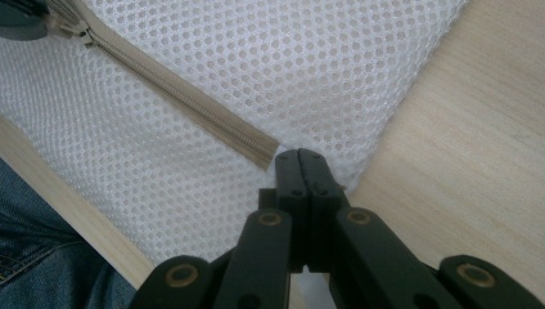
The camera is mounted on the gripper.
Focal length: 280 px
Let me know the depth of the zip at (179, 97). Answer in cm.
Somewhere near 11.8 cm.
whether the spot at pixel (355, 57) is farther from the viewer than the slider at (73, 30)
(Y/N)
N
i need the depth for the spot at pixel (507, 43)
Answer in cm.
The camera is 10.1 cm from the spot at pixel (507, 43).
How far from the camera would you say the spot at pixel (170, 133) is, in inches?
4.6 in.
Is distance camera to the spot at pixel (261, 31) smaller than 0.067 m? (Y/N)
N
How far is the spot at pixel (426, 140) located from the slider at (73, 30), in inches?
About 6.3 in, straight-line.
